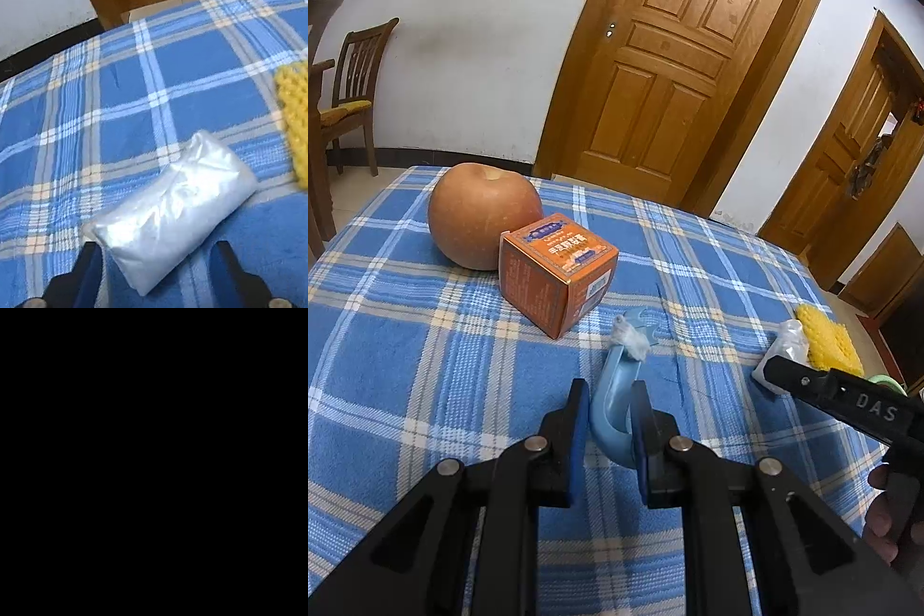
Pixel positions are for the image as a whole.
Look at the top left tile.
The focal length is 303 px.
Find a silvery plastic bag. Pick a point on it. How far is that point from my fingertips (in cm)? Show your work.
Where the fingertips would meet: pixel (156, 256), depth ≈ 12.9 cm
Silvery plastic bag: pixel (172, 212), depth ≈ 11.8 cm
Ahead = object depth − fingertip depth = 11.8 − 12.9 = -1.1 cm
Right of the fingertips ≈ 0.6 cm
Down from the fingertips ≈ -2.1 cm
Total distance = √(ahead² + right² + down²) = √((-1.1)² + 0.6² + (-2.1)²) = 2.4 cm
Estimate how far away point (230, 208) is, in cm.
12.3
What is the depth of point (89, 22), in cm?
133.5
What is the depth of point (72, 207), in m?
0.168
